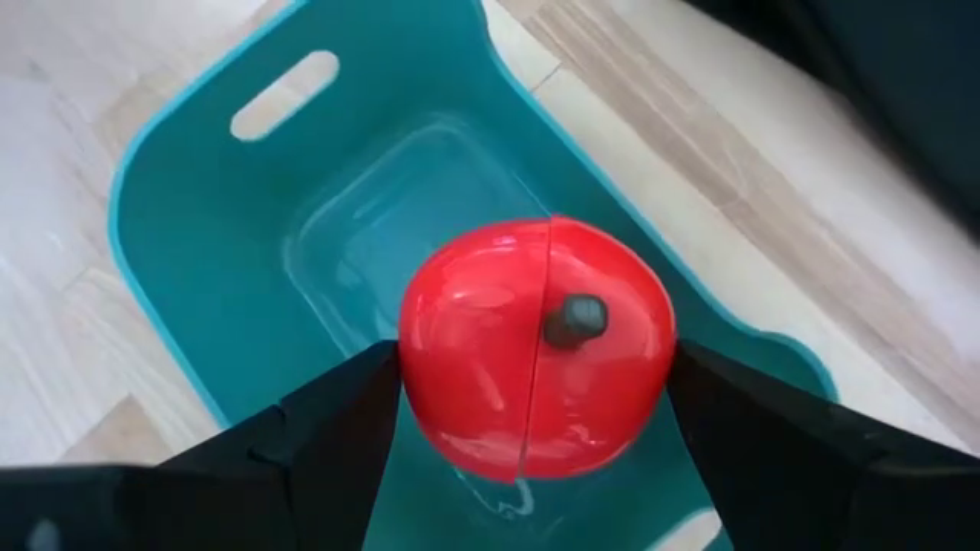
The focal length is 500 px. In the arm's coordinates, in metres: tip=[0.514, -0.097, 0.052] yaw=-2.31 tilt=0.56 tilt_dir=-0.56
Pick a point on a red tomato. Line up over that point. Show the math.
Red tomato: at (536, 368)
Going straight down, the gripper lands at: (539, 366)
Offset right in the picture ≈ 0.001 m
Offset up in the picture ≈ -0.001 m
Picture right, in the arm's axes = (cos(yaw), sin(yaw)) = (cos(-2.31), sin(-2.31)) = (-0.674, -0.739)
Picture up, in the arm's axes = (-sin(yaw), cos(yaw)) = (0.739, -0.674)
Move = offset right × picture right + offset up × picture up = 0.001 × (-0.674, -0.739) + (-0.001) × (0.739, -0.674) = (-0.001, 0.000) m
Goal = tip + move = (0.514, -0.097) + (-0.001, 0.000) = (0.513, -0.097) m
Distance to move = √((-0.001)² + 0.000²) = 0.001 m
Already lined up (within 0.02 m)? 0.001 < 0.02, so yes
